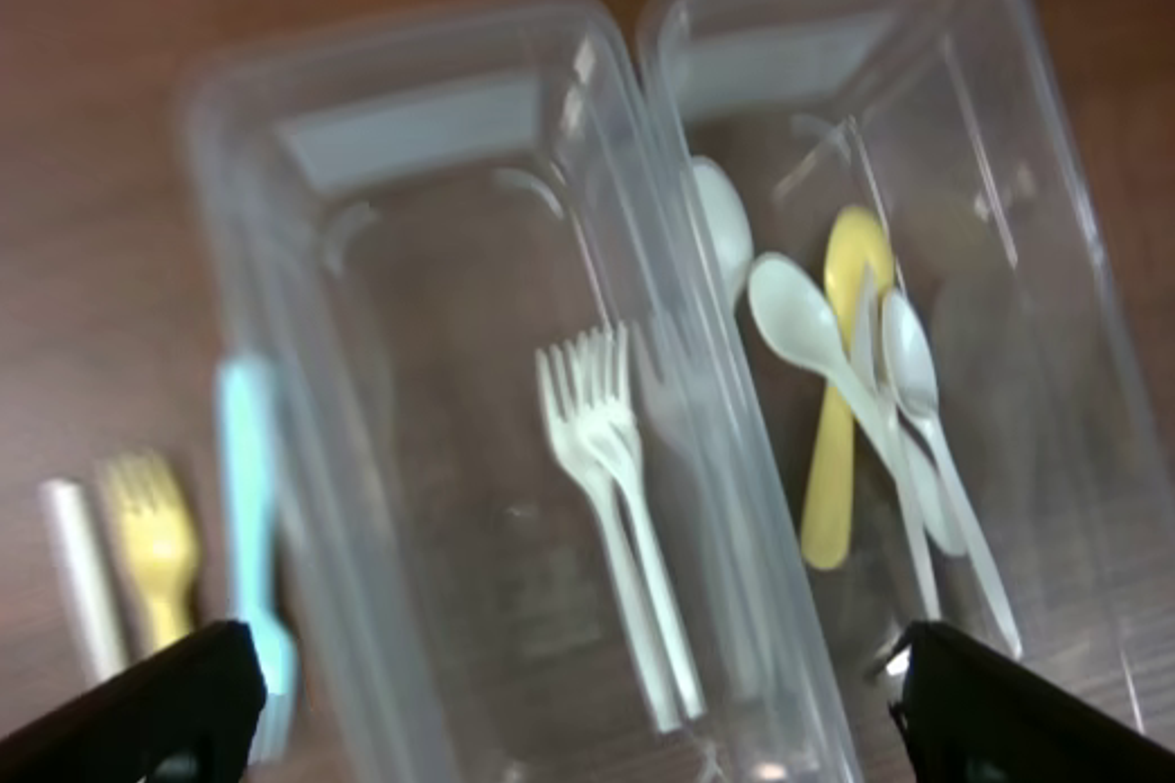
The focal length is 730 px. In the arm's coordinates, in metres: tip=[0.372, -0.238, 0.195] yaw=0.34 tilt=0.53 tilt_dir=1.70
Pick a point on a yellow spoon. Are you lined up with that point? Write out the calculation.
Yellow spoon: at (858, 248)
Spot straight below the gripper: (522, 507)
Error right in the picture ≈ 0.148 m
Error up in the picture ≈ 0.114 m
Picture right, in the arm's axes = (cos(yaw), sin(yaw)) = (cos(0.34), sin(0.34)) = (0.943, 0.333)
Picture up, in the arm's axes = (-sin(yaw), cos(yaw)) = (-0.333, 0.943)
Move = error right × picture right + error up × picture up = 0.148 × (0.943, 0.333) + 0.114 × (-0.333, 0.943) = (0.102, 0.157) m
New position = tip + move = (0.372, -0.238) + (0.102, 0.157) = (0.474, -0.081) m
Length of the move = √(0.102² + 0.157²) = 0.187 m
Lined up (within 0.02 m)? 0.187 ≥ 0.02, so no
